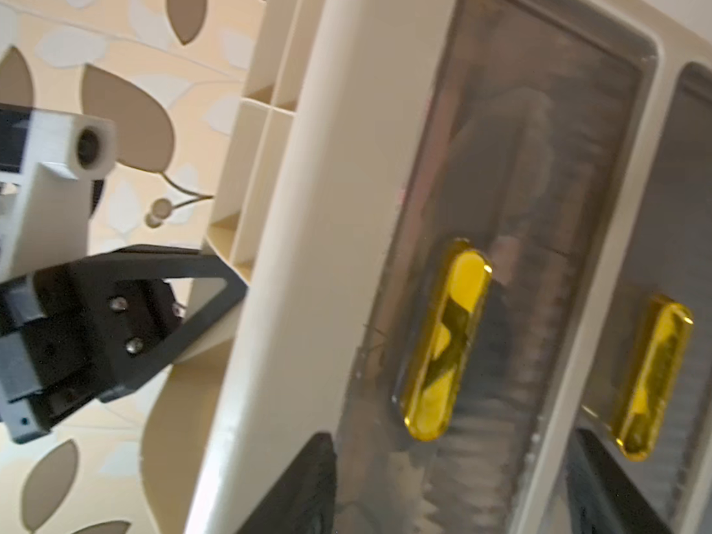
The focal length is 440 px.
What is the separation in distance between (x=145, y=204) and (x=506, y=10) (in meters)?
0.698

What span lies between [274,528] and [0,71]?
0.784 m

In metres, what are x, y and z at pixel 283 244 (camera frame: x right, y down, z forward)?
(-0.014, -0.005, 0.099)

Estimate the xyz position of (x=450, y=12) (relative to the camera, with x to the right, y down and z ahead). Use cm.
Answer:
(2.2, -5.5, 9.3)

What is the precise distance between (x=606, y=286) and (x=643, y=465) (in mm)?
63

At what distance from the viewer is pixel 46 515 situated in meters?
0.734

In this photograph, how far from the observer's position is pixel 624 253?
0.117m

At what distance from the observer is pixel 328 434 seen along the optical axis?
0.100 metres

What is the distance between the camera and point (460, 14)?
94mm

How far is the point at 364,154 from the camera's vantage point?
3.83 inches

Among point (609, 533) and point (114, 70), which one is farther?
point (114, 70)

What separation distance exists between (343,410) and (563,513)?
0.075m

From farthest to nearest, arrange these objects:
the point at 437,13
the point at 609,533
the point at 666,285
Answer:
the point at 666,285 → the point at 437,13 → the point at 609,533

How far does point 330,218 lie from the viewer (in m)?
0.099

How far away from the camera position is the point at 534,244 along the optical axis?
4.38 inches

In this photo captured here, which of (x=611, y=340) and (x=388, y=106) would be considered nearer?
(x=388, y=106)

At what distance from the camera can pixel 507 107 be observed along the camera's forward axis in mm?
102

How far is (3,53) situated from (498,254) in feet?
2.554

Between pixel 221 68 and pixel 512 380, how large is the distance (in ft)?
2.290

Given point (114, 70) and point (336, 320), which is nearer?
point (336, 320)

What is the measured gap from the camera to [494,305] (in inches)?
4.47

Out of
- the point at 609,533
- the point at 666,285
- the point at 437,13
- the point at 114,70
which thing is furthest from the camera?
the point at 114,70

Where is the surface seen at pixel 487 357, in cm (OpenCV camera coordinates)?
(3.6, 2.3, 11.6)
